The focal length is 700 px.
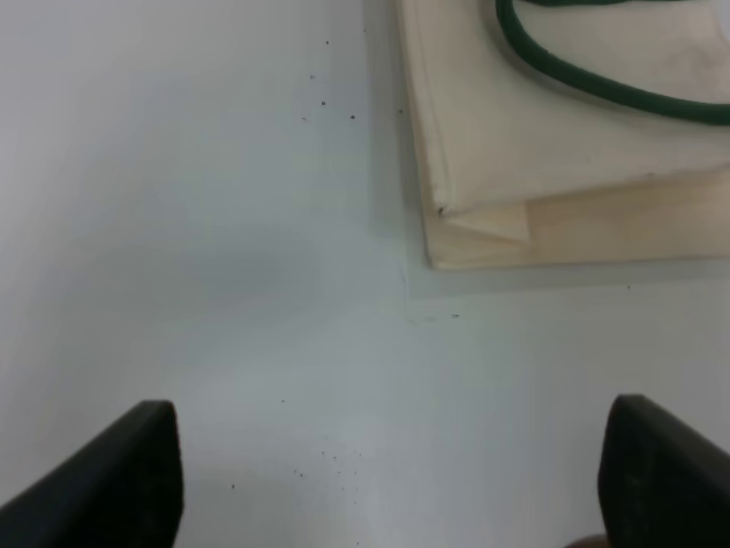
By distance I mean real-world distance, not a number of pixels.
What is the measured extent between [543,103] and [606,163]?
0.170 ft

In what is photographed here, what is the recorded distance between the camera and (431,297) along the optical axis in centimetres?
40.1

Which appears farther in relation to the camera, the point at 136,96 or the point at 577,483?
the point at 136,96

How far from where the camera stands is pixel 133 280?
40.8cm

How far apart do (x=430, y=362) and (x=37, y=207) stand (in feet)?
0.857

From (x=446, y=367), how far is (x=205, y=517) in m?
0.142

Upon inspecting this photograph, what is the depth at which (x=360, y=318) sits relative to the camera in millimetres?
393

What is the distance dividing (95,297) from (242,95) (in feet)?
0.575

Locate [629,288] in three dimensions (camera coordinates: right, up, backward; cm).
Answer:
(15.0, -0.9, -40.2)

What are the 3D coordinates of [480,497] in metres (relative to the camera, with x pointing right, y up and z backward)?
(0.056, -0.108, -0.341)

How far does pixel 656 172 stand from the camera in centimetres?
37.0

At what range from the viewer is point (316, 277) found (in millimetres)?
408

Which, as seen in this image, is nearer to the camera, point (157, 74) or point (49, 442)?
point (49, 442)

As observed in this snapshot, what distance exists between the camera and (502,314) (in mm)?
394

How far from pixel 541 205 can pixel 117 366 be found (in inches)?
10.13

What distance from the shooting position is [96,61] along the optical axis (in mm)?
507

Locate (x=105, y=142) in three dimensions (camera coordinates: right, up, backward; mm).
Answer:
(-171, 87, -465)

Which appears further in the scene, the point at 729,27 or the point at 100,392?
the point at 729,27

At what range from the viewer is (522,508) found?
0.339 m

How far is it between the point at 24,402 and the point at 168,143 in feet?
0.609

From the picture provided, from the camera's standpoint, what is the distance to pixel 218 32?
52.2 cm
